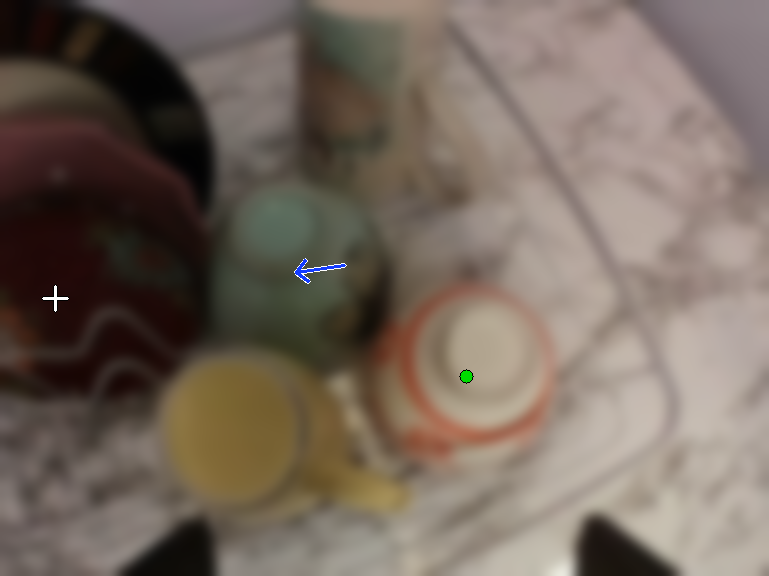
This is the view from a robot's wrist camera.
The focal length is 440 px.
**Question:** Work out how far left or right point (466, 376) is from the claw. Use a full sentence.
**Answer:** Lining my fingers up with point (466, 376) takes a sideways move of 3 centimetres to the right.

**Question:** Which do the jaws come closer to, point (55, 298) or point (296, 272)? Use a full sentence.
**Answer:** When point (55, 298) and point (296, 272) are compared by distance to the fingertips, the closer is point (296, 272).

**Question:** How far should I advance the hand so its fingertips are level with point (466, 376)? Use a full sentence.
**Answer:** Moving straight along its axis, the tool tip reaches the level of point (466, 376) after 11 centimetres.

